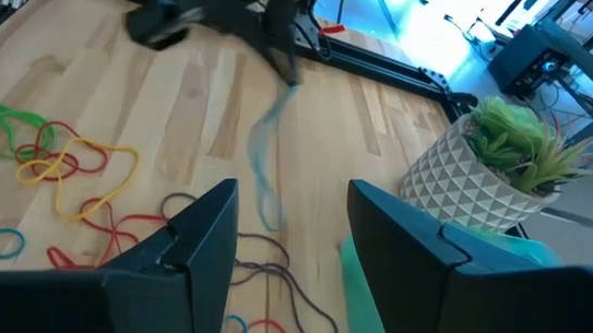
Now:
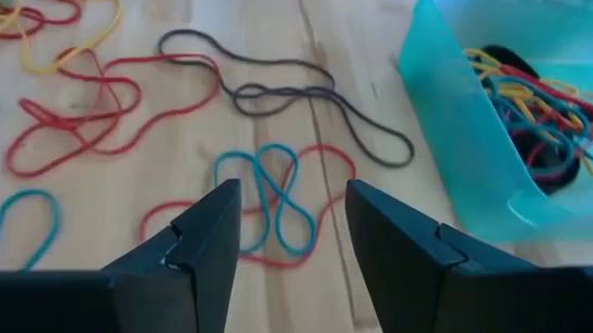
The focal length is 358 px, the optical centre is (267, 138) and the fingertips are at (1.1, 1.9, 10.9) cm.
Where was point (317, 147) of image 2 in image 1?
[264, 322]
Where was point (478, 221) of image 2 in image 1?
out of view
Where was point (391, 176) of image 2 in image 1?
out of view
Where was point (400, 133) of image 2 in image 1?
[330, 317]
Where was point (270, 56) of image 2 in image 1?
[244, 228]
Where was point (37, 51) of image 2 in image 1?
[66, 196]
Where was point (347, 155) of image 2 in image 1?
[285, 331]
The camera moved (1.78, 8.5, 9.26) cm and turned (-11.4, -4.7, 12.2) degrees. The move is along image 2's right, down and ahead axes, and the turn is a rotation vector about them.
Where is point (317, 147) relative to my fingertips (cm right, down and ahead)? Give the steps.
In image 1: (264, 322)
Lens distortion: small
Without the rotation = (264, 322) rotated by (11.4, 4.7, -12.2) degrees = (322, 234)
Disparity in y = 234 − 147 = 87 px
Pixels from centre = 234 − 138 = 96 px
Depth = (focal length × move down − pixels from centre × move ahead) ÷ disparity = (358 × 8.5 − 96 × 9.26) ÷ 87 = (3043 − 888.96) ÷ 87 = 2154.04 ÷ 87 = 24.8 cm
Right of the camera = (x − centre x) × depth ÷ focal length = (317 − 267) × 24.8 ÷ 358 = 3.5 cm
Down from the camera = (y − centre y) × depth ÷ focal length = (147 − 138) × 24.8 ÷ 358 = 0.6 cm
Offset = (right, down, depth) − fingertips = (3.5, 0.6, 24.8) − (1.1, 1.9, 10.9) = (2.4, -1.3, 13.9) cm
Between the fingers? no
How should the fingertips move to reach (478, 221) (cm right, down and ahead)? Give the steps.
In image 1: out of view, so can't triangulate
Depth by eye ≈ 20.9 cm
Right of the camera ≈ 12.5 cm
Down from the camera ≈ 4.9 cm
Offset = (right, down, depth) − fingertips = (12.5, 4.9, 20.9) − (1.1, 1.9, 10.9) = (11.4, 3.0, 10.0) cm
Between the fingers? no
